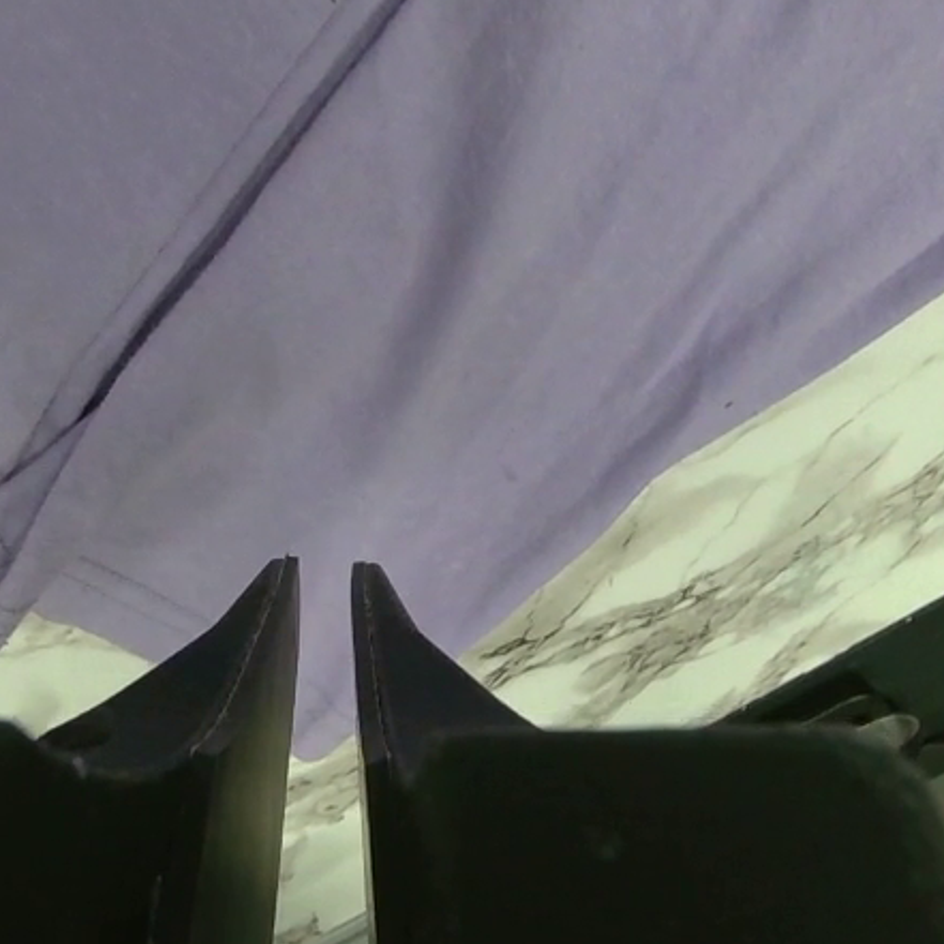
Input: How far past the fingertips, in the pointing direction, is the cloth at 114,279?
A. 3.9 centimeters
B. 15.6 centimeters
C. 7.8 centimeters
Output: A.
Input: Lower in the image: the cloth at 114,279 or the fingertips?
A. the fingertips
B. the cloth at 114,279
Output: A.
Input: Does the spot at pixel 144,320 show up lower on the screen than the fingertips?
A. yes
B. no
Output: B.
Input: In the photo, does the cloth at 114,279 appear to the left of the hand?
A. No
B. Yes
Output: B.
